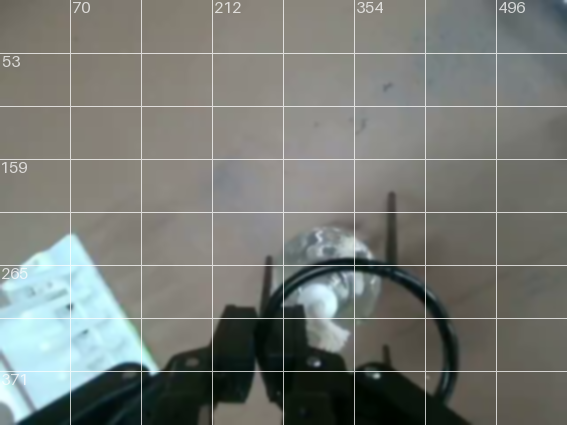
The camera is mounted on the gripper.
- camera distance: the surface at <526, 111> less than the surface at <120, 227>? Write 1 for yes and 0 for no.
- 1
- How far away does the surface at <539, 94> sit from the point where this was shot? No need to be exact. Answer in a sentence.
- The distance between the lens and the surface at <539, 94> is 0.25 m.
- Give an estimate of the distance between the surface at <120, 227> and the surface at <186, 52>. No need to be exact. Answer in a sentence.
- The distance of the surface at <120, 227> from the surface at <186, 52> is about 0.17 m.
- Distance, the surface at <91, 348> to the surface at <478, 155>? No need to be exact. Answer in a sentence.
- The direct distance between the surface at <91, 348> and the surface at <478, 155> works out to 0.39 m.
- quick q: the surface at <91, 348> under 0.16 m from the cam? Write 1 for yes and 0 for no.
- 0
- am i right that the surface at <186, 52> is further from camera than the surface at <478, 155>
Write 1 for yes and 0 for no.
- 1
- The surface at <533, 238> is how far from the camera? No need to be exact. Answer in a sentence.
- The distance from the camera to the surface at <533, 238> is 0.26 m.
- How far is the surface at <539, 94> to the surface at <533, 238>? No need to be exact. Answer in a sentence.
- The distance from the surface at <539, 94> to the surface at <533, 238> is 0.11 m.
